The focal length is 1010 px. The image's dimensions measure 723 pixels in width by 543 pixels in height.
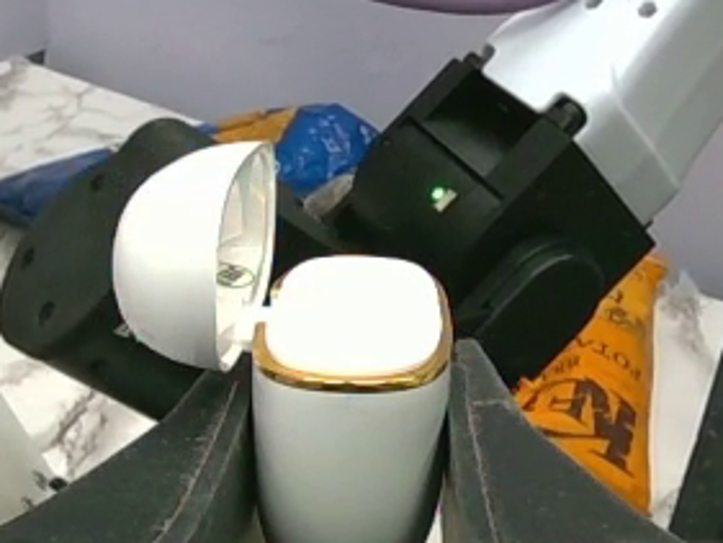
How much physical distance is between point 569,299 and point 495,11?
10.0cm

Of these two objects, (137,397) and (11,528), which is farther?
(137,397)

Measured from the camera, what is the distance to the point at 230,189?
125 millimetres

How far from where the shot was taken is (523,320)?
0.907 ft

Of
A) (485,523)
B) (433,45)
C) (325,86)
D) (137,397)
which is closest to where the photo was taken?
(485,523)

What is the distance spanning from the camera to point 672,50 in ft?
0.915

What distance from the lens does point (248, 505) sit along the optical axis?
4.31 inches

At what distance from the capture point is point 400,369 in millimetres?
106

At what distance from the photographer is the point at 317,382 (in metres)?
0.104

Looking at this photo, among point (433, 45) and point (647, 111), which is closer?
point (647, 111)

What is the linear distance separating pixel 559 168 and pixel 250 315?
6.74 inches

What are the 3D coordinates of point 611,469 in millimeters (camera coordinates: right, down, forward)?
(134, 106, 536)

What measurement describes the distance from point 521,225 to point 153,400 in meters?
0.109

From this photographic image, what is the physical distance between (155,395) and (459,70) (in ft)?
0.453

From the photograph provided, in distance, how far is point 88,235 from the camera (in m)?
0.255

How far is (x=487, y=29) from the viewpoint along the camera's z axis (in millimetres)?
821

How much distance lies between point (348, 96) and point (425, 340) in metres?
0.810

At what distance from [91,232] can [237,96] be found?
2.372 ft

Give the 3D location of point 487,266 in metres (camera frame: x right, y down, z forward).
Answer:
(0.035, -0.002, 0.279)

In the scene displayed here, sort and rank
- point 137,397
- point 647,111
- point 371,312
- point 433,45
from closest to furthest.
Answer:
point 371,312, point 137,397, point 647,111, point 433,45

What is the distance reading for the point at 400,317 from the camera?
0.378ft

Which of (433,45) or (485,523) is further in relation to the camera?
(433,45)

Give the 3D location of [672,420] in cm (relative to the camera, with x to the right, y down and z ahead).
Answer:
(19.6, 9.4, 62.8)
